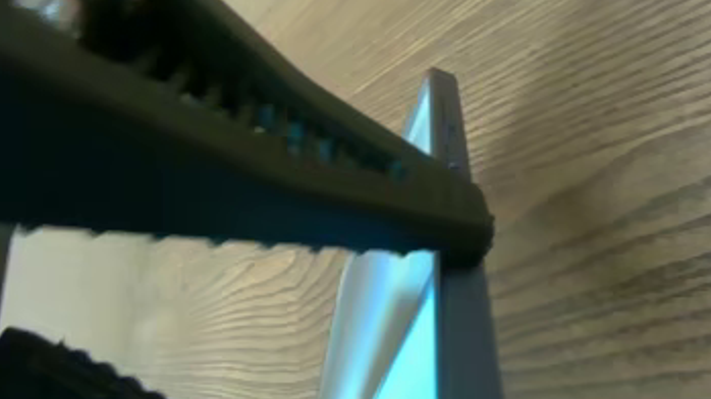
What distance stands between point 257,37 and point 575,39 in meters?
0.171

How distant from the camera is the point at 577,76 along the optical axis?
0.232 meters

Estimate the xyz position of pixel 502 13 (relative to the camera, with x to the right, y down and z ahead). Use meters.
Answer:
(0.065, -0.081, 0.286)

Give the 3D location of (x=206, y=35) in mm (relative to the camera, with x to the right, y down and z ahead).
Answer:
(-21, -23, 97)

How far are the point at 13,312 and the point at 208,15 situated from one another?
0.811 metres

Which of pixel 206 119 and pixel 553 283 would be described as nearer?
pixel 206 119

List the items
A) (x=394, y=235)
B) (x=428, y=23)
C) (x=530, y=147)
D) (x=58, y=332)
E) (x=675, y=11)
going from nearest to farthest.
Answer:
(x=394, y=235) < (x=675, y=11) < (x=530, y=147) < (x=428, y=23) < (x=58, y=332)

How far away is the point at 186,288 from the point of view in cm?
64.7

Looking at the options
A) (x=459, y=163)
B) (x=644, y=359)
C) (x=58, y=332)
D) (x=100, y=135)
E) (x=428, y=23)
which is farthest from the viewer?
(x=58, y=332)

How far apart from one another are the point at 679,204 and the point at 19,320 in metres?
0.795

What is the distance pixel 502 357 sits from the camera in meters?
0.229

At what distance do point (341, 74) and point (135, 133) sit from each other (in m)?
0.377

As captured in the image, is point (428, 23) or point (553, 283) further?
point (428, 23)

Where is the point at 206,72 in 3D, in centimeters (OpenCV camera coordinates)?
(-2.1, -1.8, 9.8)

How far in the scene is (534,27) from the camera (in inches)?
10.30

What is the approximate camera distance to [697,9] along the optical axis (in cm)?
19.2

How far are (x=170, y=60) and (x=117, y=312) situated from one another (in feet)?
2.698

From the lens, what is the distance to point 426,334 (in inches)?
3.24

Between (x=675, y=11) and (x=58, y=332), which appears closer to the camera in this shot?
(x=675, y=11)

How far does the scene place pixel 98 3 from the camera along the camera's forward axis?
0.276ft

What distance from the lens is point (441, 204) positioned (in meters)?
0.091

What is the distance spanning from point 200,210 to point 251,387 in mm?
381

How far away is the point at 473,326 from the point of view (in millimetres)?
81
